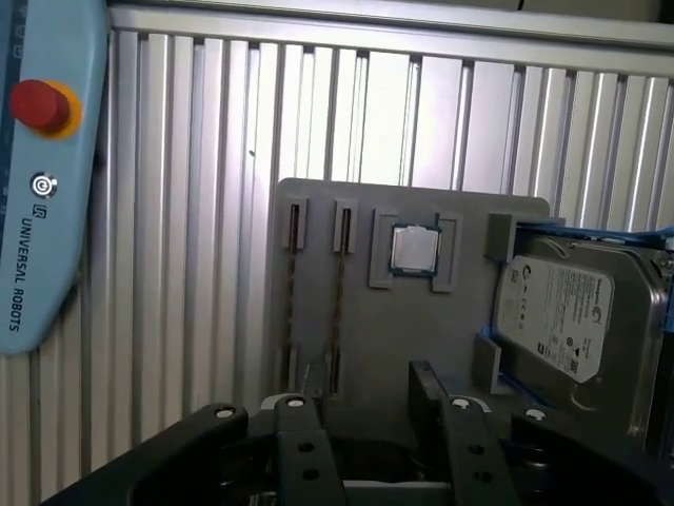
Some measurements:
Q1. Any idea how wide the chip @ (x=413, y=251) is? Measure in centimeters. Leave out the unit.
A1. 3.2

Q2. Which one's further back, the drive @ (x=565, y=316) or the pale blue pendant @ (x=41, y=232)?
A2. pale blue pendant

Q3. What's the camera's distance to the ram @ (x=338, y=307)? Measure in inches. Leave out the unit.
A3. 12.3

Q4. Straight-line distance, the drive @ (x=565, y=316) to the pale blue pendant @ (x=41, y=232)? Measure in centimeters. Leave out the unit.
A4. 33.4

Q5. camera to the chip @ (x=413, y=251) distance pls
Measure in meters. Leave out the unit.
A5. 0.301

